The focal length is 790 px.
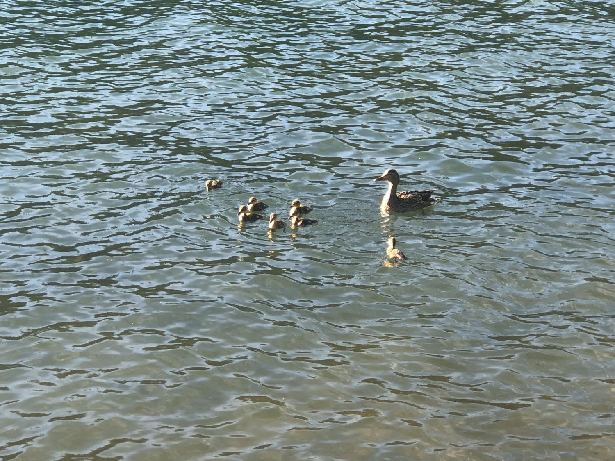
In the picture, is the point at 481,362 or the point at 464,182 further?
the point at 464,182

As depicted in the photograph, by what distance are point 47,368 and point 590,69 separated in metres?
16.1

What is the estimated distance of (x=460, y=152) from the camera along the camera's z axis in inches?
626

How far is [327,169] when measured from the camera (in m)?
15.3

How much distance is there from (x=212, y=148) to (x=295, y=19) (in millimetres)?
10247

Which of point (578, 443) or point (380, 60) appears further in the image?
point (380, 60)

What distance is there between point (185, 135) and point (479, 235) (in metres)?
6.93

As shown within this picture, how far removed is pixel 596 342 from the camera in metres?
9.80

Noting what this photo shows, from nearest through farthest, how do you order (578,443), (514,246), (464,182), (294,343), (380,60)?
(578,443) → (294,343) → (514,246) → (464,182) → (380,60)

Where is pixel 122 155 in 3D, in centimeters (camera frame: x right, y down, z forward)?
(-363, -148, 1551)

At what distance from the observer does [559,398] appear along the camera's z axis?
8.79 metres

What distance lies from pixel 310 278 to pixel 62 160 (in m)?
6.44

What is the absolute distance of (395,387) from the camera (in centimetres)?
896

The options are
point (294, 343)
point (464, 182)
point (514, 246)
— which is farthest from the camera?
point (464, 182)

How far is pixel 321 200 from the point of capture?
14.0m

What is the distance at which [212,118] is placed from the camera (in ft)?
57.4

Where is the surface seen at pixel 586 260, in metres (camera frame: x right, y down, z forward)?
(4.16, 0.44, 11.79)

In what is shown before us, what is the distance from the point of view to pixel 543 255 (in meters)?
11.9

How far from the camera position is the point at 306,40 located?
74.5ft

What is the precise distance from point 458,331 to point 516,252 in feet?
8.24

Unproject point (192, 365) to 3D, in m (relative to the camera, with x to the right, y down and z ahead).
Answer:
(-1.37, 1.61, 9.40)

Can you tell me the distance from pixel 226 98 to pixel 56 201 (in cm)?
623

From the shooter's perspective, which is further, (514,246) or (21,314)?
(514,246)
